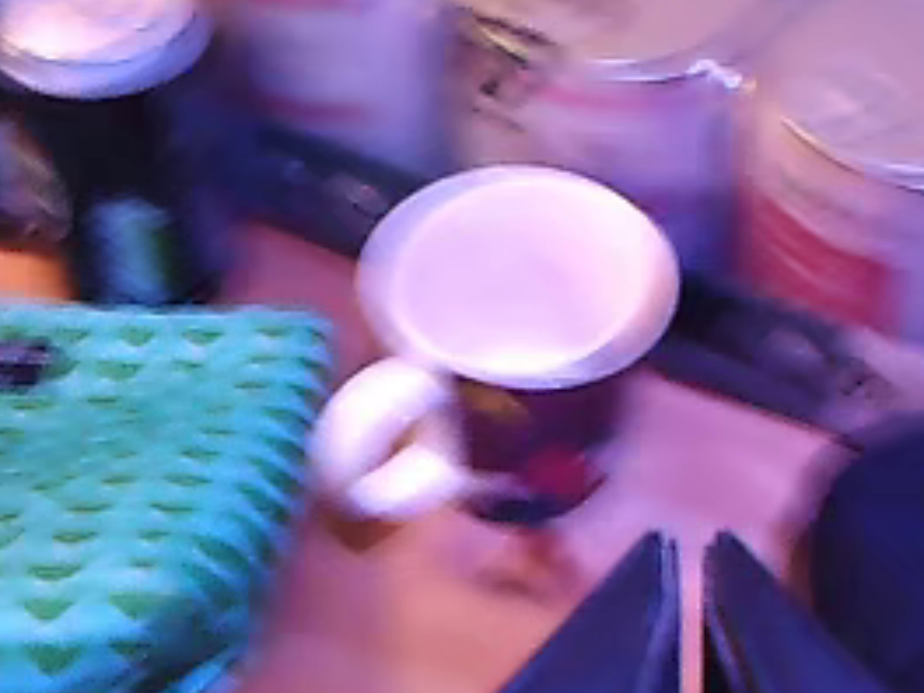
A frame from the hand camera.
From the image, the width of the mug @ (519, 285) is estimated at 7 cm.
From the look of it, the mug @ (519, 285) is 45 cm from the camera.
